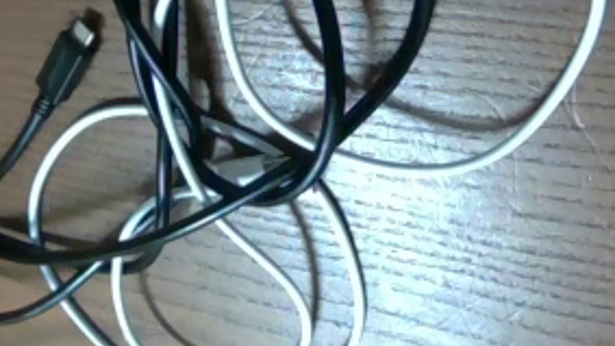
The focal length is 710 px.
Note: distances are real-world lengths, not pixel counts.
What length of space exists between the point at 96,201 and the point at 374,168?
0.309 ft

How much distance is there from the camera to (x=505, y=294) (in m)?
0.202

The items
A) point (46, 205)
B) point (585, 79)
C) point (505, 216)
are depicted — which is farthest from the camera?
point (46, 205)

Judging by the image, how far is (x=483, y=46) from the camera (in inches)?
6.63

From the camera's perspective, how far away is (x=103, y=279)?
24.6 centimetres

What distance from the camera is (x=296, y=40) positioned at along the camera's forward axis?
18.1cm

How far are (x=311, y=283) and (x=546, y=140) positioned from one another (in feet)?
0.272

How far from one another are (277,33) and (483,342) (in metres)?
0.107

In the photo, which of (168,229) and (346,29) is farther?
(168,229)

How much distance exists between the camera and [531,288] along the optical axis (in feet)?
0.650

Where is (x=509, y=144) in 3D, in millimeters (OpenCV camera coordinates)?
(49, -7, 174)

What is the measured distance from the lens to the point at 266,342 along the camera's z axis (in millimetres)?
237

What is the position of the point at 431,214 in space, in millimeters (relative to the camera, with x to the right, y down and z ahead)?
(33, 11, 196)

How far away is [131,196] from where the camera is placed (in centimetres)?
22.3

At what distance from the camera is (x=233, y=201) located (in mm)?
185

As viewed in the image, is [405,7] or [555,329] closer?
[405,7]

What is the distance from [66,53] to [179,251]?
7.3 centimetres
